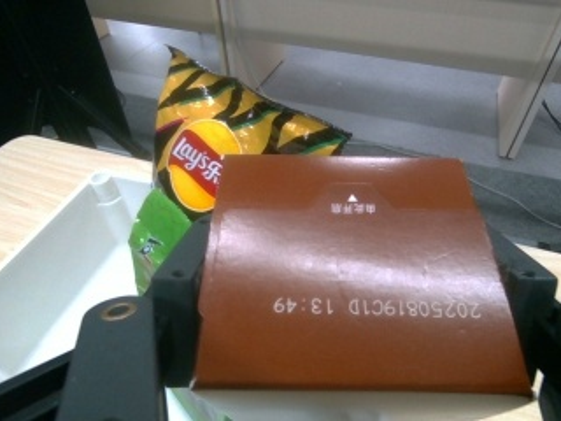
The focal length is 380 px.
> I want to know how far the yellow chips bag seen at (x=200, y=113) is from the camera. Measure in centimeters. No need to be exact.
24 centimetres
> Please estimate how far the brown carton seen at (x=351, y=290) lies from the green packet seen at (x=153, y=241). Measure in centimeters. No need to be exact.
18 centimetres
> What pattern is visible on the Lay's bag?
The bag bears black, tiger-like stripes on a yellow-orange background.
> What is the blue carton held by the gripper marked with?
The carton is brown, marked with a printed code.
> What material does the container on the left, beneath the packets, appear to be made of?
White plastic
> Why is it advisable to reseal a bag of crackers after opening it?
Resealing the bag keeps out moisture, which would otherwise make the crackers soft and stale.
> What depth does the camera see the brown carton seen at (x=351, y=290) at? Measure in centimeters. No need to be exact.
7 centimetres
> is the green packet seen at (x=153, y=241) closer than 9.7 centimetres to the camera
no
